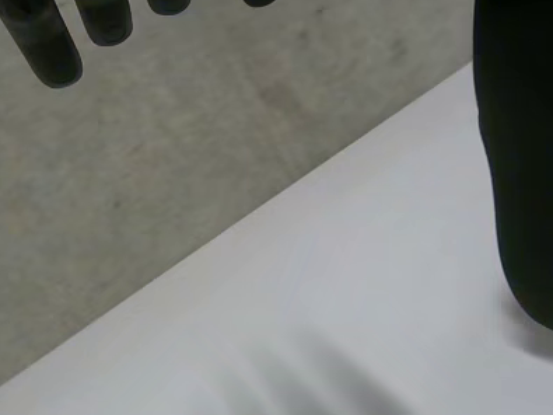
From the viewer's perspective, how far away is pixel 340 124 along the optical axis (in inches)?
28.73

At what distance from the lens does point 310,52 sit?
2.313 feet

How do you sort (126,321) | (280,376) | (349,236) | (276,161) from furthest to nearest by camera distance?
(276,161) → (126,321) → (349,236) → (280,376)

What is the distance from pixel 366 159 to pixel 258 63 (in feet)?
0.595

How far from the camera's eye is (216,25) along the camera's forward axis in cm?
66.3

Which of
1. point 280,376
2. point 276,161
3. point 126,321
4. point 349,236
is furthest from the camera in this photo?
point 276,161

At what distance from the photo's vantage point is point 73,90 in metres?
0.619

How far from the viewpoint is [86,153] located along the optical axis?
0.631 meters

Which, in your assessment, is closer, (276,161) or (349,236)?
(349,236)

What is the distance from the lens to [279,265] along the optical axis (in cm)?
50.6

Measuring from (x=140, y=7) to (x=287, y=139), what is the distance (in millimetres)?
234

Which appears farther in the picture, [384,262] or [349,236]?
[349,236]

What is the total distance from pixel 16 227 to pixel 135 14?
27.7cm

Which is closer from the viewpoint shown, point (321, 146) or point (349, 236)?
point (349, 236)

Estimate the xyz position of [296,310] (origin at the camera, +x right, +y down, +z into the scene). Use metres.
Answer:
(0.015, 0.079, 0.421)

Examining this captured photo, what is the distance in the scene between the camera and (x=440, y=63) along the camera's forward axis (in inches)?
30.21

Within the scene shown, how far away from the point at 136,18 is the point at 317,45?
22.5 cm

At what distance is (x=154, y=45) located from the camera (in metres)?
0.643

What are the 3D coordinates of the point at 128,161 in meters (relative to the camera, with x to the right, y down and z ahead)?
(-0.174, -0.053, 0.647)

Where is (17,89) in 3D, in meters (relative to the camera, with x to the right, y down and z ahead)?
(-0.283, -0.129, 0.601)

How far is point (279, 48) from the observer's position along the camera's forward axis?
2.269 ft

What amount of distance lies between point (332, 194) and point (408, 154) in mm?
89

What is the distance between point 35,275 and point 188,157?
223 mm
